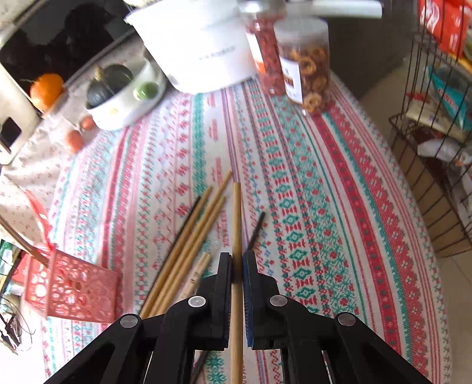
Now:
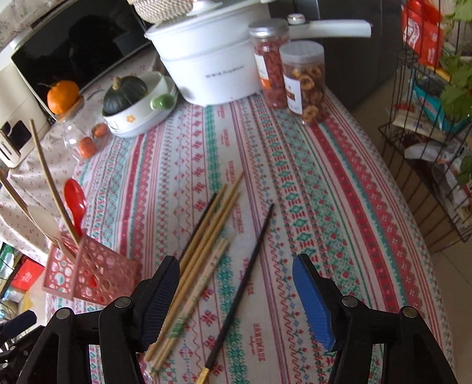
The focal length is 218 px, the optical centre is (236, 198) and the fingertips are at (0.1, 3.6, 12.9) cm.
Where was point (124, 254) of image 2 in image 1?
[106, 261]
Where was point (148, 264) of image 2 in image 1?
[129, 274]
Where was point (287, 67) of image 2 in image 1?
[283, 48]
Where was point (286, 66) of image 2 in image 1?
[283, 47]
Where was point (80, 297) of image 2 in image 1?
[55, 315]
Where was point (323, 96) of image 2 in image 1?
[328, 82]
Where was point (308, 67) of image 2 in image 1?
[309, 48]
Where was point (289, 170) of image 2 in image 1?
[285, 170]
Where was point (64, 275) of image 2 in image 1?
[45, 286]
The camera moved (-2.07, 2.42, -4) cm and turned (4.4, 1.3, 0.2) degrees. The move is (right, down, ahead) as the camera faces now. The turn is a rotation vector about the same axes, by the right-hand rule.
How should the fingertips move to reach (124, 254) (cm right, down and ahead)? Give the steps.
In image 1: (106, 261)
Lens distortion: too large to triangulate
Estimated depth ≈ 27.9 cm
Right of the camera ≈ -16.3 cm
Down from the camera ≈ 8.1 cm
From the fingertips = (right, down, depth) − fingertips = (-16.3, 8.1, 27.9) − (0.1, 3.6, 12.9) = (-16.4, 4.5, 15.0) cm
Between the fingers? no
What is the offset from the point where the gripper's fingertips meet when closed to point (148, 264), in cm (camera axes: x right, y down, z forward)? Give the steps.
In image 1: (129, 274)
Lens distortion: too large to triangulate
Estimated depth ≈ 26.0 cm
Right of the camera ≈ -11.6 cm
Down from the camera ≈ 8.7 cm
From the fingertips = (right, down, depth) − fingertips = (-11.6, 8.7, 26.0) − (0.1, 3.6, 12.9) = (-11.7, 5.1, 13.1) cm
Between the fingers? no
